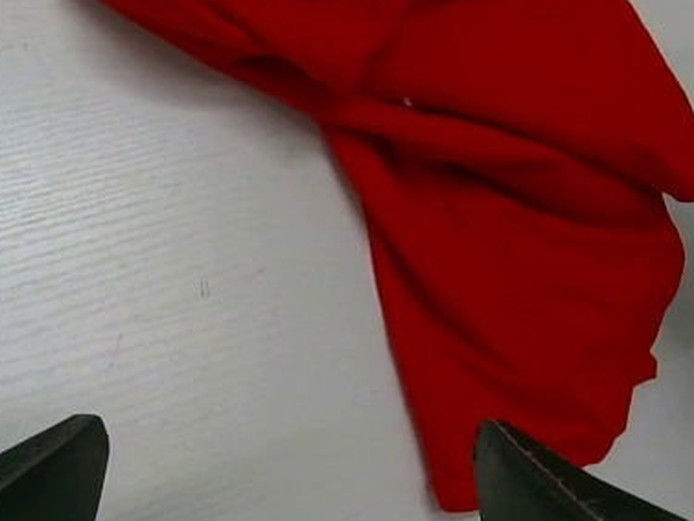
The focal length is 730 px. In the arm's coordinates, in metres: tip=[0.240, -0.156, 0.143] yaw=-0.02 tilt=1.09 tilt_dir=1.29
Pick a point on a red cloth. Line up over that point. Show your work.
Red cloth: pixel (503, 115)
Spot straight below the gripper: (141, 445)
Gap right in the image ≈ 0.140 m
Gap up in the image ≈ 0.142 m
Image right, in the arm's axes = (cos(yaw), sin(yaw)) = (cos(-0.02), sin(-0.02)) = (1.000, -0.020)
Image up, in the arm's axes = (-sin(yaw), cos(yaw)) = (0.020, 1.000)
Move = gap right · image right + gap up · image up = 0.140 · (1.000, -0.020) + 0.142 · (0.020, 1.000) = (0.143, 0.139) m
New position = tip + move = (0.240, -0.156) + (0.143, 0.139) = (0.383, -0.017) m
Length of the move = √(0.143² + 0.139²) = 0.199 m
Already lined up (within 0.02 m)? 0.199 ≥ 0.02, so no
